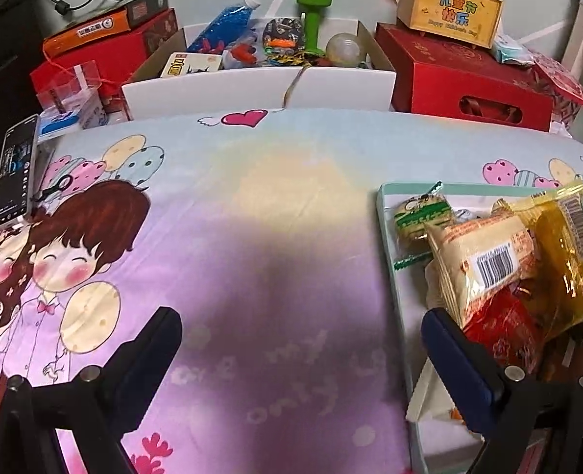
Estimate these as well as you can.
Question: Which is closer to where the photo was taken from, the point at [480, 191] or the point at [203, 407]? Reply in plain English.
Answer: Going with the point at [203, 407].

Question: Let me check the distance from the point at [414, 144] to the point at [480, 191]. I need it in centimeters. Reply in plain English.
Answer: Close to 10.5 cm.

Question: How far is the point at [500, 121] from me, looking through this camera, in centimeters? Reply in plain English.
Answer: Estimated at 41.4 cm.

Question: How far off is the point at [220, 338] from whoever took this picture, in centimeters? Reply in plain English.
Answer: 20.0 cm.

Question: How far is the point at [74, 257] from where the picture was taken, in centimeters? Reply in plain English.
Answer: Depth: 23.3 cm.

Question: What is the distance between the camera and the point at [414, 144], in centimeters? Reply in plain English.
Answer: The point at [414, 144] sits about 32.4 cm away.

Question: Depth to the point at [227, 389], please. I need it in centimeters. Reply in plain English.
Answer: 17.9 cm or so.

